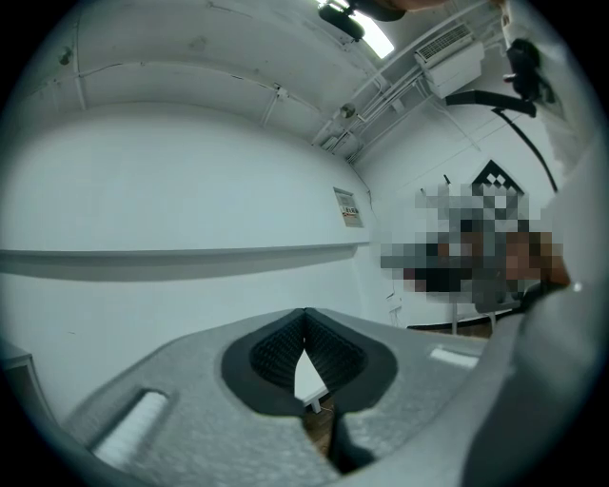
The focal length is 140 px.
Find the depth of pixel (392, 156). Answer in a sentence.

The depth is 1.81 metres.

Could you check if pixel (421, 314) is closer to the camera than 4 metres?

yes

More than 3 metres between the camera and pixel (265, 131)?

no

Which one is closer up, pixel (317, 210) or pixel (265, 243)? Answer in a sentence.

The nearer one is pixel (265, 243).

